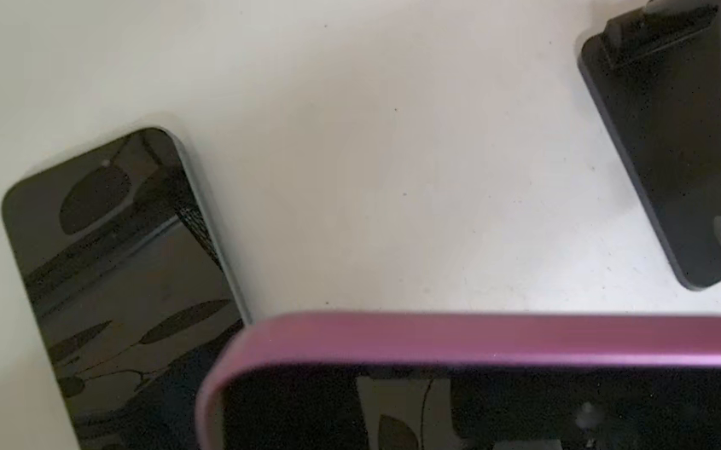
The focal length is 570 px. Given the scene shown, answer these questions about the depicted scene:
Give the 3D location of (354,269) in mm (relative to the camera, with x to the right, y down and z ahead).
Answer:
(0, 18, 244)

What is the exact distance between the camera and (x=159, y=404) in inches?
9.52

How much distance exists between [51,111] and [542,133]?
0.685ft

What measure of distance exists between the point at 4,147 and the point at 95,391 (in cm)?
10.8

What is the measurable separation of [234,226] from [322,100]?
0.204 feet

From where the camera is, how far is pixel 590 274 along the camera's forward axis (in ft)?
0.73

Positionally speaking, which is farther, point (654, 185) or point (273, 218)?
point (273, 218)

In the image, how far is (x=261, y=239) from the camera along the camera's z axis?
0.26 m

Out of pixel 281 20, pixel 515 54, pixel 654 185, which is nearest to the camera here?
pixel 654 185

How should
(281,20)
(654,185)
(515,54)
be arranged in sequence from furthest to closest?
(281,20), (515,54), (654,185)

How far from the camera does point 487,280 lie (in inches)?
9.08

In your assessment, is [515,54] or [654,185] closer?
[654,185]

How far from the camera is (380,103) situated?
25.9 cm

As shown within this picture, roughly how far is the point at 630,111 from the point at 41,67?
0.25m

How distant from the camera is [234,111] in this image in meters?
0.27

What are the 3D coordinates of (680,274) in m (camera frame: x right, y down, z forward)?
(0.131, 0.018, 0.209)

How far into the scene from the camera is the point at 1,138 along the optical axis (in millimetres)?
290

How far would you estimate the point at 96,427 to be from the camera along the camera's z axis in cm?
24.4

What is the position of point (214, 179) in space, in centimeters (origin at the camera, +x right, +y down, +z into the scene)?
(-5.6, -1.7, 26.7)

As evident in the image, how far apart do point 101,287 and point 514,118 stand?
178mm

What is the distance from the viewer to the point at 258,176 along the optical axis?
0.862 ft
